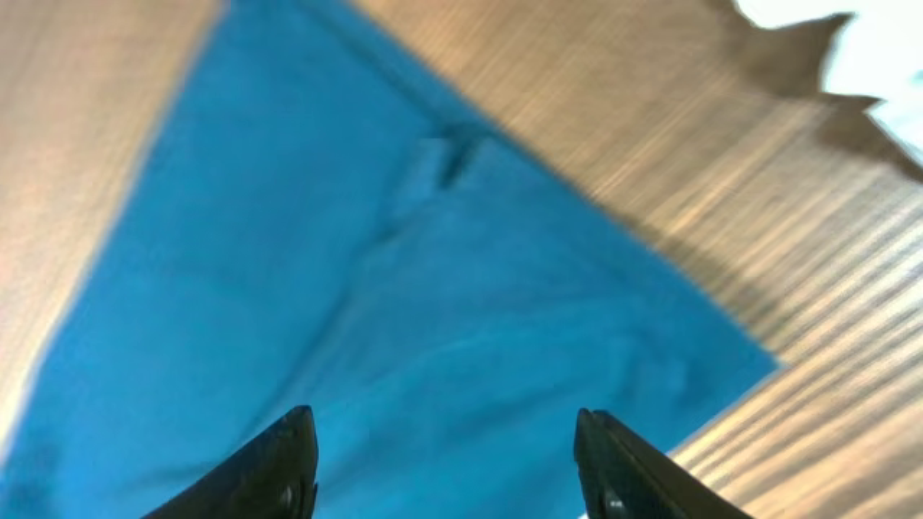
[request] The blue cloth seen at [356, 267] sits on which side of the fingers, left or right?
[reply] Left
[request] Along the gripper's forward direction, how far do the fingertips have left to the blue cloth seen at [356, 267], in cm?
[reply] 15.6 centimeters
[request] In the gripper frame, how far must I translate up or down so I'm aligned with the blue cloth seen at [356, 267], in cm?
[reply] Down 3.9 centimeters
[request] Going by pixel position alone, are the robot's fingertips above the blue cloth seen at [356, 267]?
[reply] No
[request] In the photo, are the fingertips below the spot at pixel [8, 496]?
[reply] No
